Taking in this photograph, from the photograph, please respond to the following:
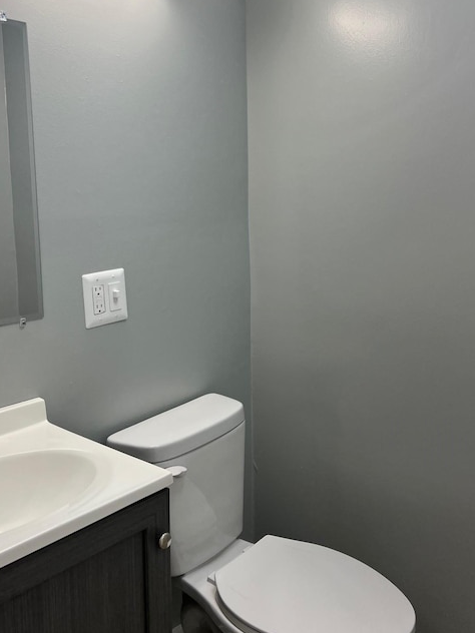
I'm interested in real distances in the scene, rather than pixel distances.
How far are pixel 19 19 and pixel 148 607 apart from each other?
1.27 meters

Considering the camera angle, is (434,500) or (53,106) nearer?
(53,106)

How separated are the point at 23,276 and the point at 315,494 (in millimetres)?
1173

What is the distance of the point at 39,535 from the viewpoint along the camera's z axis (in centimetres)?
104

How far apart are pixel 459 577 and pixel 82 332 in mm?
1236

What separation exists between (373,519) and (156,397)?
764 millimetres

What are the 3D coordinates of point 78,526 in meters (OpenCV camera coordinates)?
(-0.27, 0.36, 1.09)

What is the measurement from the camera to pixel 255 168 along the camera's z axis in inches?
79.3

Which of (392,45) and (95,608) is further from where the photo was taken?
(392,45)

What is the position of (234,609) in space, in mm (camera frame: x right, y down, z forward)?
(-5, 676, 1466)

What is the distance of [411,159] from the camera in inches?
65.6

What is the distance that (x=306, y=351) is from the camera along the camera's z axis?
6.51 ft

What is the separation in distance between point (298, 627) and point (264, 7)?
1729mm

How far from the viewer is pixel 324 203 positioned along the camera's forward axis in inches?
73.5

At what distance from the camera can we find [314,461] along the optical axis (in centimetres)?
202

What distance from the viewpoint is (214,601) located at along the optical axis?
1.57 m

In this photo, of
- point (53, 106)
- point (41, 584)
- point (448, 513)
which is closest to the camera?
point (41, 584)

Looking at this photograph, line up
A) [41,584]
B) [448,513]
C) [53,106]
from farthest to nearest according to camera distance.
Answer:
[448,513] > [53,106] > [41,584]

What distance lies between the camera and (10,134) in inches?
54.2

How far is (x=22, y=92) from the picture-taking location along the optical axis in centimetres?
138

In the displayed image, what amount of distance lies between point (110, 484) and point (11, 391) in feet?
1.25

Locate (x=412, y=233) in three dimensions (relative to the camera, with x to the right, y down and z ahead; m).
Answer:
(0.49, -0.23, 1.70)

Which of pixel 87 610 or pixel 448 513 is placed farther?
pixel 448 513
